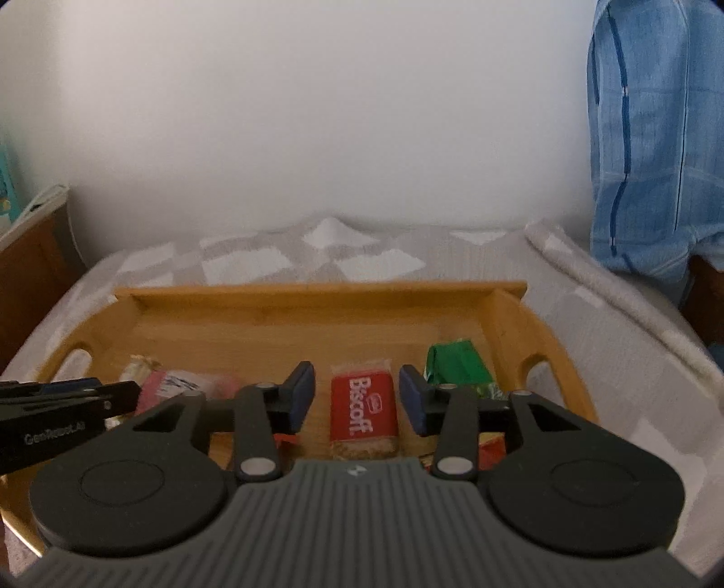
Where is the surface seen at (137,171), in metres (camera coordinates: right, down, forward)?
(-0.338, -0.178, 0.416)

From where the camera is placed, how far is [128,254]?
0.44m

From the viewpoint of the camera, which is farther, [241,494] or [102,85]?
[102,85]

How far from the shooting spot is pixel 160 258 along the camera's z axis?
40.2cm

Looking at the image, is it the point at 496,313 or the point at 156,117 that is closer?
the point at 496,313

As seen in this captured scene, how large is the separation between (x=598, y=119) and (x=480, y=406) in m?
0.38

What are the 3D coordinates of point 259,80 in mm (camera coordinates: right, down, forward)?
(-121, -254, 345)

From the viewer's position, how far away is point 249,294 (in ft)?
0.86

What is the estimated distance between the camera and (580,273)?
297 mm

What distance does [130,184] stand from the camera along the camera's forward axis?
428 mm

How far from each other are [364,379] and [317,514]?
146 millimetres

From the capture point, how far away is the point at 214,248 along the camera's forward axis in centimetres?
41.5

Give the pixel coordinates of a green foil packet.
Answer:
[457,364]

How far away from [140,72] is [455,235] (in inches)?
19.38

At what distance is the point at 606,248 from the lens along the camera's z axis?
346 millimetres

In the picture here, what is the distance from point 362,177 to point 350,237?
82mm

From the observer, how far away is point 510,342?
0.20 meters

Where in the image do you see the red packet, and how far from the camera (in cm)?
(364, 408), 17.2 cm

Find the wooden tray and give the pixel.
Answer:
(317, 290)

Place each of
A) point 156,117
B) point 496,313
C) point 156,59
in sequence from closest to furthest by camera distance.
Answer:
point 496,313, point 156,59, point 156,117
